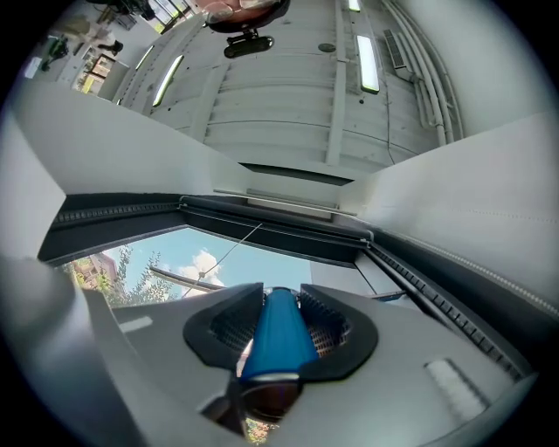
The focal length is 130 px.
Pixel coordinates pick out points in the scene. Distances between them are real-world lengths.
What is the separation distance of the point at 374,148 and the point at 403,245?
1449 mm

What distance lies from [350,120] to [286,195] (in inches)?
46.08

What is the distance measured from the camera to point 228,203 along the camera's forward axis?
1.373 ft

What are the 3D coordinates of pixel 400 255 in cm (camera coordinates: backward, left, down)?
(-23.7, -26.8, 7.9)

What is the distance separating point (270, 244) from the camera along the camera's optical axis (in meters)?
0.40

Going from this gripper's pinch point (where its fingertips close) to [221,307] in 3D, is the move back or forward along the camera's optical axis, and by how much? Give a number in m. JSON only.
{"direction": "back", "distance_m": 0.046}

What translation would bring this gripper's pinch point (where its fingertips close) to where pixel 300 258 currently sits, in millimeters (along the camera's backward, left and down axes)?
(-300, -61, 68)

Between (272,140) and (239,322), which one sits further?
(272,140)

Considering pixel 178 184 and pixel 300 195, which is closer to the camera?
pixel 178 184

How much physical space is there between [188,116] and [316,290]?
259.8 centimetres

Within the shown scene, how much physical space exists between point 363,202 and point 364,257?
33.7cm

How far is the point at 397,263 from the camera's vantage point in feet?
0.67

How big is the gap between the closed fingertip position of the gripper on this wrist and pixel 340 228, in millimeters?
311

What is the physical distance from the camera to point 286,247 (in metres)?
0.39

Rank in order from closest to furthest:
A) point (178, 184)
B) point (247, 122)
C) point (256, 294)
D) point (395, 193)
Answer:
point (256, 294), point (395, 193), point (178, 184), point (247, 122)

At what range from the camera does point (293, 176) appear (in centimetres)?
121.7

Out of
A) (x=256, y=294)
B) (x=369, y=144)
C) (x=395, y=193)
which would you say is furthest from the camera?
(x=369, y=144)

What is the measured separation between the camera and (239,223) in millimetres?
369

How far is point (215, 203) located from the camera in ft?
1.36

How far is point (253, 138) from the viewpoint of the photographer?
4.485 feet

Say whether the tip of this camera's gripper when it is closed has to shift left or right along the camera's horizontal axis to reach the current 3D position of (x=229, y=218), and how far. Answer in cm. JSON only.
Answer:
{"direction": "left", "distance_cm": 15.4}

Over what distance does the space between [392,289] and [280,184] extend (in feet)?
3.36

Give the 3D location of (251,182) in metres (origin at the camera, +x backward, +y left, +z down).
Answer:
(-1.104, 0.278, -0.330)

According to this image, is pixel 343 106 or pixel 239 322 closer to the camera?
pixel 239 322

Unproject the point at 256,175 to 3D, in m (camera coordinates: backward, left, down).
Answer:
(-1.110, 0.235, -0.403)

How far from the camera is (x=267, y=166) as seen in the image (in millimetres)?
1226

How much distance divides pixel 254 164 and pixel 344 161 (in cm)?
93.8
